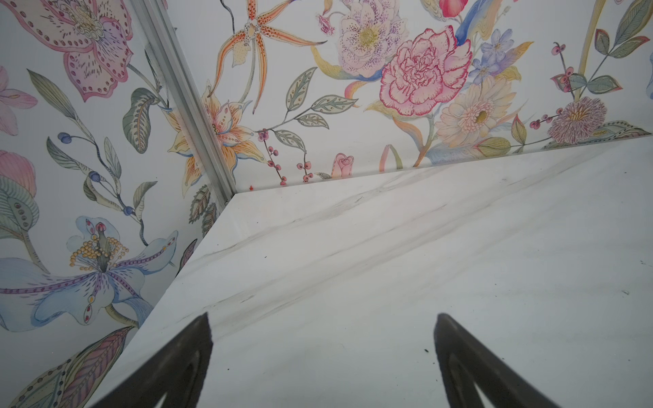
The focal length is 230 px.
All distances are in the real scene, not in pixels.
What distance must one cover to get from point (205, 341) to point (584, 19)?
62.7 cm

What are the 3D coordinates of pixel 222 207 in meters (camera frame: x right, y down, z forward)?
(-0.236, 0.021, 0.539)

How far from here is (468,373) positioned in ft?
0.243

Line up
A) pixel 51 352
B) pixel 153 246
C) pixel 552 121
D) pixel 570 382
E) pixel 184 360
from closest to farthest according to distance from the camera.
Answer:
pixel 184 360 < pixel 570 382 < pixel 51 352 < pixel 153 246 < pixel 552 121

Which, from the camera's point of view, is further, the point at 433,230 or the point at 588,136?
the point at 588,136

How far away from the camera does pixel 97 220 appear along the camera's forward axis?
0.947ft

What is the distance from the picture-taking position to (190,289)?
0.299 m

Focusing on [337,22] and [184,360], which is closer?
[184,360]

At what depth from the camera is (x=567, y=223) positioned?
0.278 metres

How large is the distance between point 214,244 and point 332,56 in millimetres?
364

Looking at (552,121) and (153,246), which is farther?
(552,121)

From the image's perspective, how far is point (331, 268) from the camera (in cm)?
28.8

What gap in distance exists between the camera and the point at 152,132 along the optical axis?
1.242 ft

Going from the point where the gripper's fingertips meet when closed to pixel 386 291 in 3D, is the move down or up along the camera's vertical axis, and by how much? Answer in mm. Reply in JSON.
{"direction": "down", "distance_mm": 44}

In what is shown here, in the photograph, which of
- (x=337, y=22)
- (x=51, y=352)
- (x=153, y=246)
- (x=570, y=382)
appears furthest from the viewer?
(x=337, y=22)

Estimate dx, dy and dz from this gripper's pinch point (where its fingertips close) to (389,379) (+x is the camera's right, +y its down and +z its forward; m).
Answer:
(0.054, 0.084, 0.088)

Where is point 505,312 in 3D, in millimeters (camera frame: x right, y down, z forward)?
(166, 98, 208)

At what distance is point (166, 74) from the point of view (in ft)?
1.348

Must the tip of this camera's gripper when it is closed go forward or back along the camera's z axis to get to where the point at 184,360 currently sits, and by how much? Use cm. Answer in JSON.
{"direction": "back", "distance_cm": 1.7}

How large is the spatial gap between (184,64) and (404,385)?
0.546m

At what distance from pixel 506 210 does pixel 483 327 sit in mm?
184

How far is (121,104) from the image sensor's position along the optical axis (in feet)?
1.089

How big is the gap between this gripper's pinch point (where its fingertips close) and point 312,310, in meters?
0.162

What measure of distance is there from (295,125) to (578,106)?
0.535 metres

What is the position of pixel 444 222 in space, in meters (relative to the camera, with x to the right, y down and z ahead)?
(0.169, 0.032, 0.318)

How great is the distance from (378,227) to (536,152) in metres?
0.348

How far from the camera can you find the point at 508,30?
37.7cm
